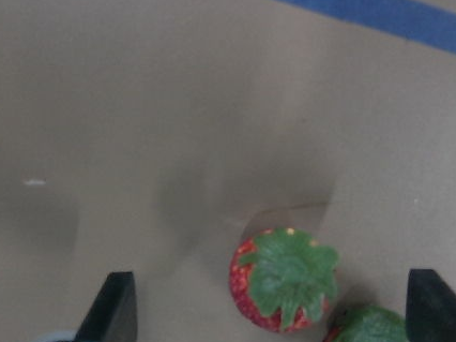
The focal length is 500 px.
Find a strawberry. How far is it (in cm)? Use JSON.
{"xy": [282, 269], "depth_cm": 13.7}
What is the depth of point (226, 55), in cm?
13.3
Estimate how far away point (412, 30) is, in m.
0.134
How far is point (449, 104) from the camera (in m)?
0.145
